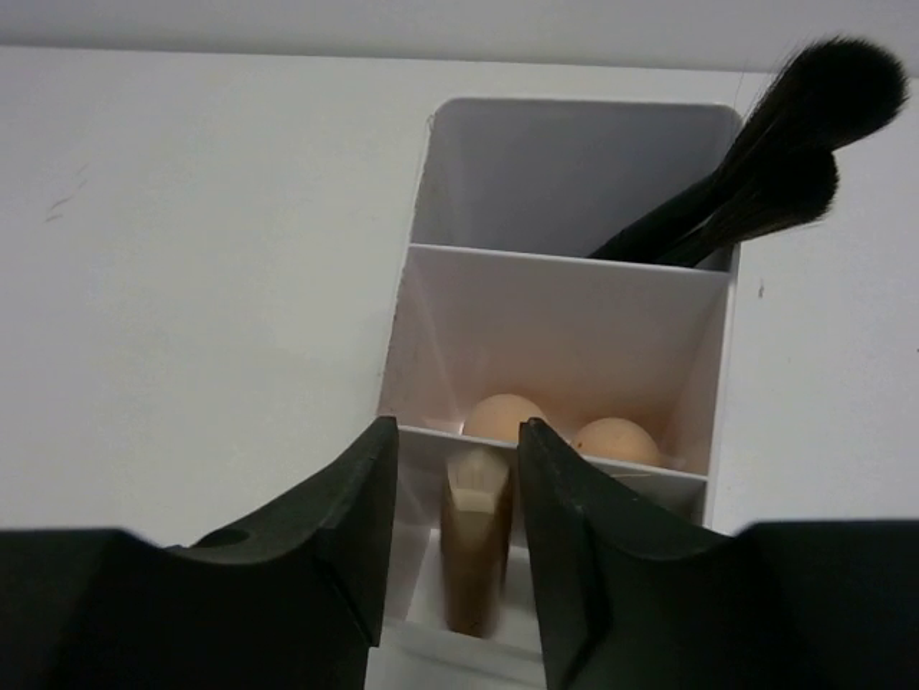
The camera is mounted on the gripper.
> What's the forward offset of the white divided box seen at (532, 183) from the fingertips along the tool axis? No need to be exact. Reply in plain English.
The axial distance from the jaws to the white divided box is 4 in.
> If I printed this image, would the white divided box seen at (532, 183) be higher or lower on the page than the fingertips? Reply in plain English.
In the image, the white divided box seen at (532, 183) appears higher than the fingertips.
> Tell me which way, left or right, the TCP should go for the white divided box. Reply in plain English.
Horizontally, the white divided box is offset from the gripper to the right.
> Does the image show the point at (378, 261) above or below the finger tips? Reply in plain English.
In the image, the point at (378, 261) is above the finger tips.
